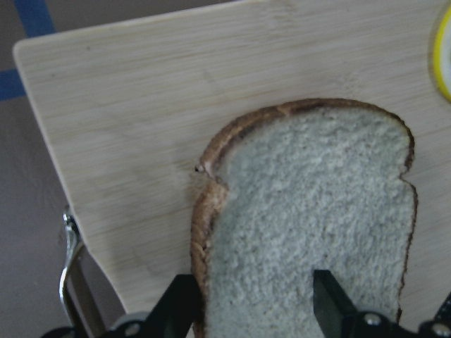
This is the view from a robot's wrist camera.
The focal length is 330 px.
**gripper-frame offset to the bread crust at (210, 202)?**
left: 0.018 m; up: 0.050 m; back: 0.033 m

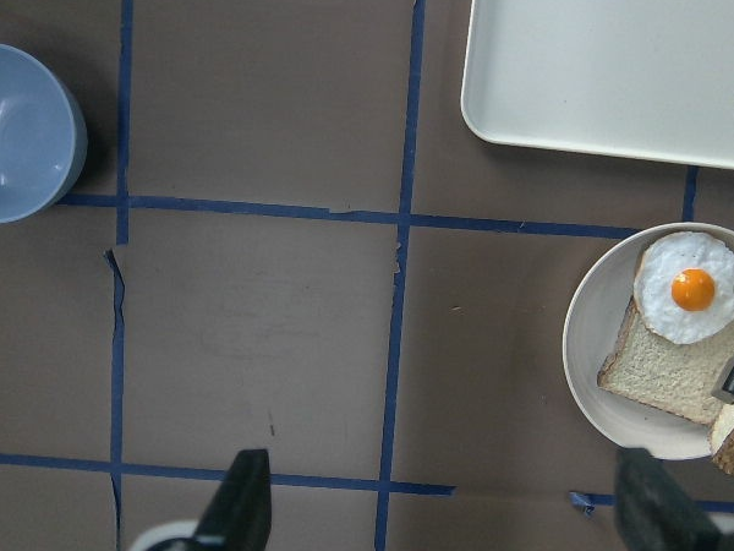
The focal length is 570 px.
**gripper-frame offset to the fried egg?**
right: 0.223 m; up: 0.009 m; forward: 0.291 m

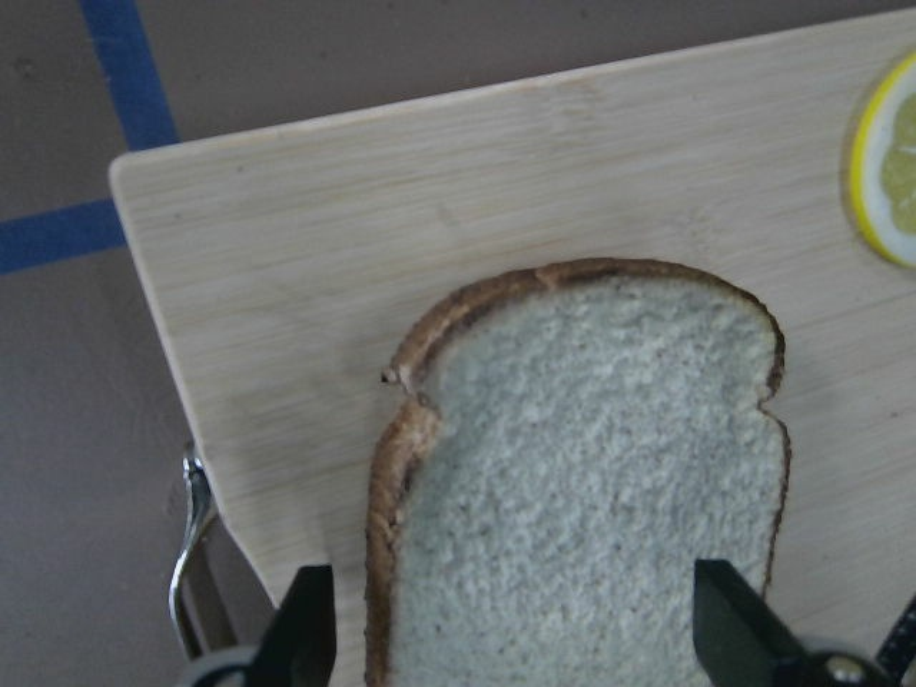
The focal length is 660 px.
**gripper-frame offset to the lemon slice?**
right: 0.095 m; up: 0.104 m; forward: 0.017 m

